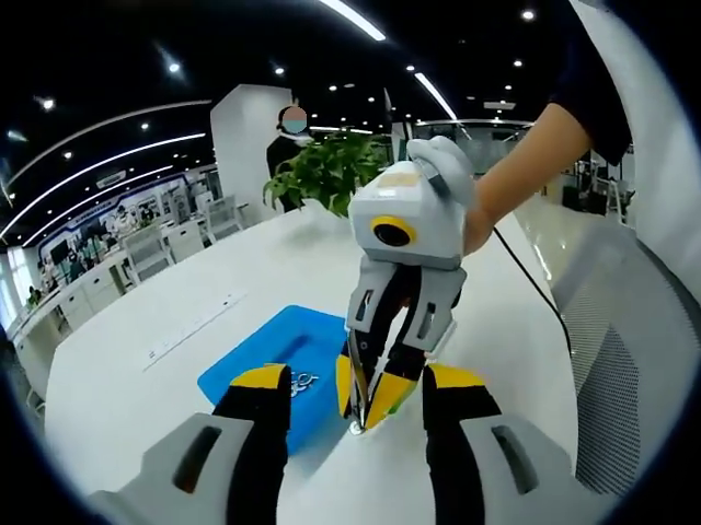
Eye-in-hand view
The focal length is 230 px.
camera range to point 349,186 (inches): 26.0
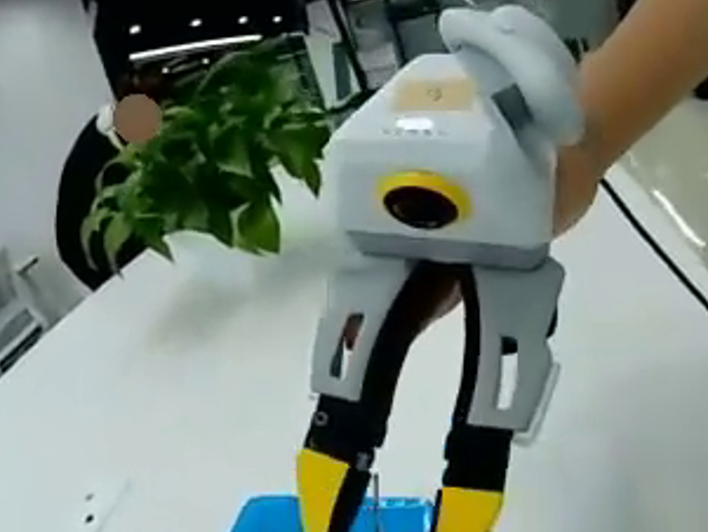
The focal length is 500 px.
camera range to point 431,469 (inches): 13.0
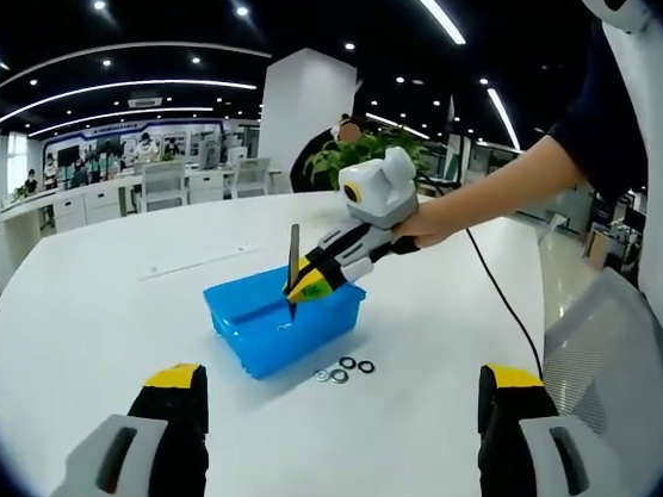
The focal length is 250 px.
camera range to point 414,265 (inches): 21.3
